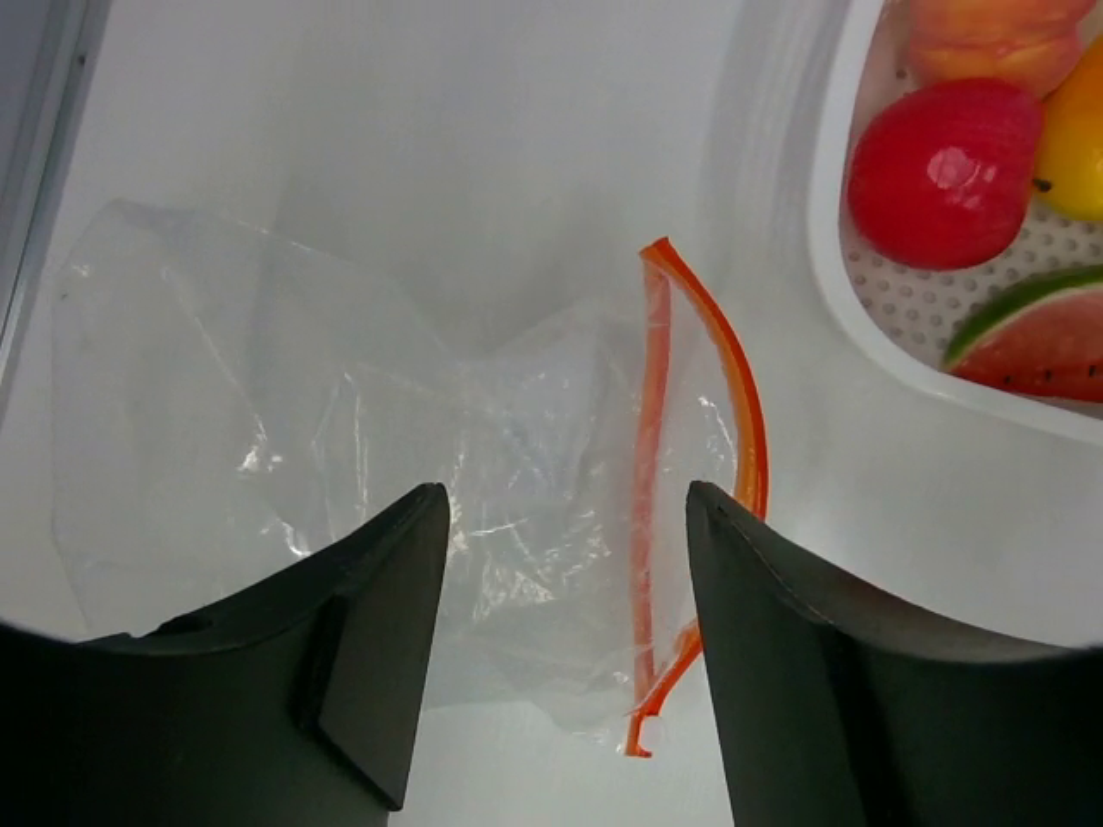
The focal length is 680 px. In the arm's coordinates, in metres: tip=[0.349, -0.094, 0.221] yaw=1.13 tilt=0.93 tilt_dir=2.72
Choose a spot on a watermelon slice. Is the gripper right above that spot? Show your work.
Watermelon slice: pixel (1031, 343)
Where the gripper would land: (579, 474)
Error right in the picture: about 0.210 m
Error up in the picture: about 0.061 m
Picture right, in the arm's axes = (cos(yaw), sin(yaw)) = (cos(1.13), sin(1.13)) = (0.427, 0.904)
Picture up, in the arm's axes = (-sin(yaw), cos(yaw)) = (-0.904, 0.427)
Move = error right * picture right + error up * picture up = 0.210 * (0.427, 0.904) + 0.061 * (-0.904, 0.427) = (0.035, 0.216) m
Goal = tip + move = (0.349, -0.094) + (0.035, 0.216) = (0.384, 0.122) m
Length of the move = sqrt(0.035^2 + 0.216^2) = 0.219 m
Lined up (within 0.02 m)? 0.219 >= 0.02, so no
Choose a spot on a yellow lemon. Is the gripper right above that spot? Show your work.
Yellow lemon: pixel (1071, 155)
Where the gripper would land: (579, 474)
Error right in the picture: about 0.218 m
Error up in the picture: about 0.139 m
Picture right, in the arm's axes = (cos(yaw), sin(yaw)) = (cos(1.13), sin(1.13)) = (0.427, 0.904)
Picture up, in the arm's axes = (-sin(yaw), cos(yaw)) = (-0.904, 0.427)
Move = error right * picture right + error up * picture up = 0.218 * (0.427, 0.904) + 0.139 * (-0.904, 0.427) = (-0.033, 0.256) m
Goal = tip + move = (0.349, -0.094) + (-0.033, 0.256) = (0.316, 0.162) m
Length of the move = sqrt((-0.033)^2 + 0.256^2) = 0.258 m
Lined up (within 0.02 m)? 0.258 >= 0.02, so no
